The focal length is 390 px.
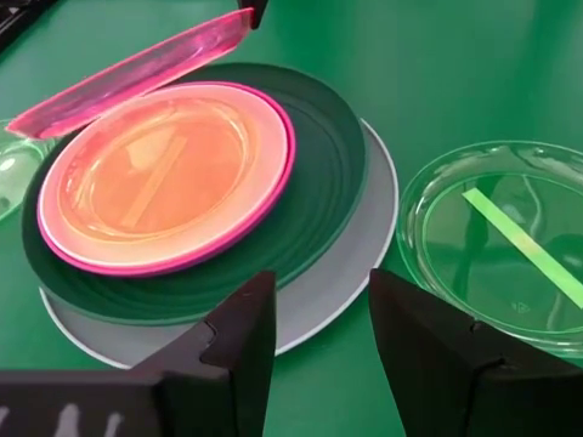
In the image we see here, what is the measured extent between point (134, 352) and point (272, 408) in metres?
0.088

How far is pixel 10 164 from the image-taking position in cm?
36.8

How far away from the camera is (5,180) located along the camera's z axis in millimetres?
357

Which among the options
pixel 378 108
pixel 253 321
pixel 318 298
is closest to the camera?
pixel 253 321

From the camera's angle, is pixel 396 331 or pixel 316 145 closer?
pixel 396 331

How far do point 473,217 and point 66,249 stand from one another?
26.5cm

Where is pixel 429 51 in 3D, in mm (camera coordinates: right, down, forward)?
(139, -168, 399)

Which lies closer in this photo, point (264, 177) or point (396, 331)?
point (396, 331)

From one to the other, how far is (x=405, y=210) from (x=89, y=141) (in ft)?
0.840

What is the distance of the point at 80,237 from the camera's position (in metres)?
0.253

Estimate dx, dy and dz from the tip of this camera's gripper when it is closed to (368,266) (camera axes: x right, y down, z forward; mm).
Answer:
(39, 9, 131)

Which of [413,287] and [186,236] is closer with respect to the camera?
[413,287]

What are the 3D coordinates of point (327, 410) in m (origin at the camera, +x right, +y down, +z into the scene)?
(0.018, 0.099, 0.201)

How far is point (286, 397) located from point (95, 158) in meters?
0.236

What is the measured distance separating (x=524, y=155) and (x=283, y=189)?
7.19 inches

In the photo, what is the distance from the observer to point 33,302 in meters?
0.270

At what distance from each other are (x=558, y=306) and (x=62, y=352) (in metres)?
0.297

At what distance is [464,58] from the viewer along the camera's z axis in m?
0.383

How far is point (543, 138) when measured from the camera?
305 mm

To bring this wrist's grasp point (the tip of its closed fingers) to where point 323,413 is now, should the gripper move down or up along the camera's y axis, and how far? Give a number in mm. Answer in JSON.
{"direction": "down", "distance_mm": 80}

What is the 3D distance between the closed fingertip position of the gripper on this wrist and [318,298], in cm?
12.5

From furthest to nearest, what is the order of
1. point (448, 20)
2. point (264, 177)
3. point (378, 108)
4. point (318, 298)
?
point (448, 20) → point (378, 108) → point (264, 177) → point (318, 298)

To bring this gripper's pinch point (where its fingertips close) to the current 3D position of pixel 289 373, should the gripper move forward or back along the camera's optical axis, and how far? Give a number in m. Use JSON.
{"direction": "forward", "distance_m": 0.106}

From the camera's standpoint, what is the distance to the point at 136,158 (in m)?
0.315

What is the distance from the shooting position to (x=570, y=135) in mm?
304

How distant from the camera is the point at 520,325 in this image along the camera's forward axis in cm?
21.5

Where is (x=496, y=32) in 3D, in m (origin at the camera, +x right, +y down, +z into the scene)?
(0.210, -0.191, 0.406)
